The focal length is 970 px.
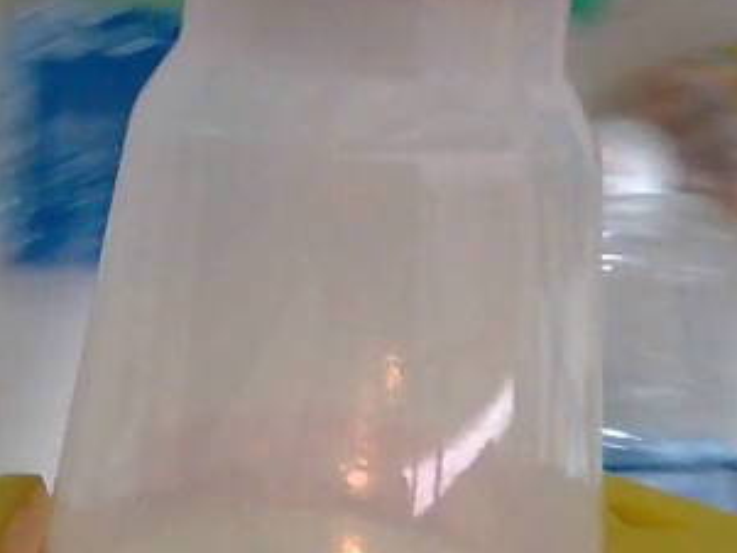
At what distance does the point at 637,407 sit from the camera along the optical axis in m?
0.34

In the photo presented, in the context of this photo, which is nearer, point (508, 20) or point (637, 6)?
point (508, 20)

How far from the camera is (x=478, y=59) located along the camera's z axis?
0.214ft

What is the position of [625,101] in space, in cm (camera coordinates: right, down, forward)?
(8.6, -5.9, 33.0)

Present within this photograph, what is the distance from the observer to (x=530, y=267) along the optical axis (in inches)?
2.78

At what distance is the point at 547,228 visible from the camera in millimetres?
72

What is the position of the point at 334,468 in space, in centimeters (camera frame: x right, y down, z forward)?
(-0.2, 1.3, 6.8)

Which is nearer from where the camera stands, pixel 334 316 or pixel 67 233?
pixel 334 316

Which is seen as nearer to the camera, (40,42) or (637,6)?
(40,42)

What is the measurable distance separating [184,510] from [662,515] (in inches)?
1.59

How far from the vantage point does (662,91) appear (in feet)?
1.04

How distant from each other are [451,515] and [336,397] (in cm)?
1.1

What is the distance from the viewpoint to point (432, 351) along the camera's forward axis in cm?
6.8

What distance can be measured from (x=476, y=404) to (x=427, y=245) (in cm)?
1.2

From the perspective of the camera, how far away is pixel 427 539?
6.8 cm

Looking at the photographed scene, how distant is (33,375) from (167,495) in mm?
187

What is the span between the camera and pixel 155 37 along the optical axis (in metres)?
0.20
